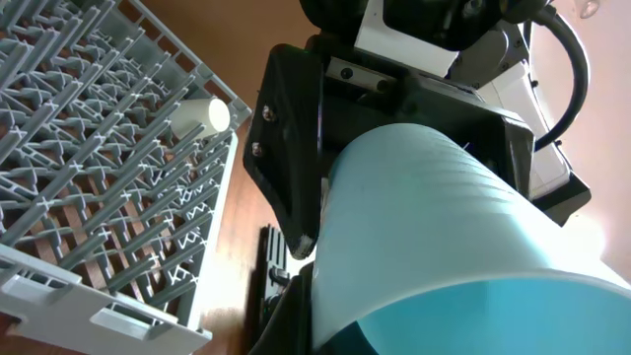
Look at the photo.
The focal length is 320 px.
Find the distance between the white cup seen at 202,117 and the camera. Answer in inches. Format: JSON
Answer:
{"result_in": 21.3}
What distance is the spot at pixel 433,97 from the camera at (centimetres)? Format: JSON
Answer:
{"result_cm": 15.3}
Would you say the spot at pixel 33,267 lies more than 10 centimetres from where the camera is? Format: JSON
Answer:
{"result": true}
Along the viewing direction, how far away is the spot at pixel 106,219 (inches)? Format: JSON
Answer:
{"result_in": 15.2}
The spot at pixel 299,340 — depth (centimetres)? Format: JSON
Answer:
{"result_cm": 6.0}
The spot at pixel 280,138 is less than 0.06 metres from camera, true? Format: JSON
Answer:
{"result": false}
